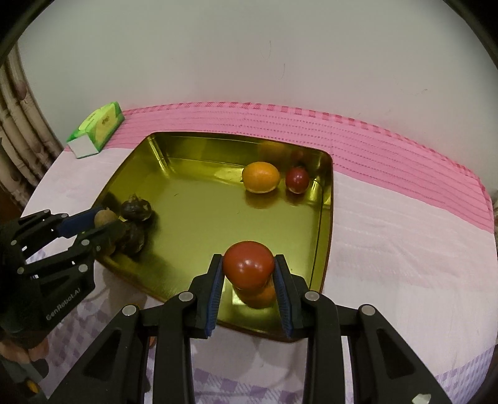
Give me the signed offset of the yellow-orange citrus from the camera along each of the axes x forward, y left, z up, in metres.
(0.193, -0.013, 0.034)
